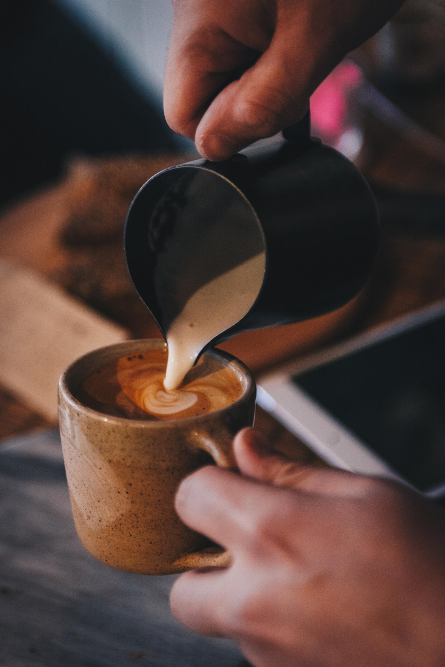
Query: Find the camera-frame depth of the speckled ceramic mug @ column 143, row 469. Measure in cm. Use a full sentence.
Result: The distance between the lens and the speckled ceramic mug @ column 143, row 469 is 36.8 cm.
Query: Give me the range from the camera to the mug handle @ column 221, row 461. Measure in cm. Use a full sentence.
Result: The mug handle @ column 221, row 461 is at a depth of 35.7 cm.
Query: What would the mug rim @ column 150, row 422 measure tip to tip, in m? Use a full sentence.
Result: The overall length of the mug rim @ column 150, row 422 works out to 0.085 m.
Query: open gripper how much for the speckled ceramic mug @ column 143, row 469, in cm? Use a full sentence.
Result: The breadth of the speckled ceramic mug @ column 143, row 469 is about 9.8 cm.
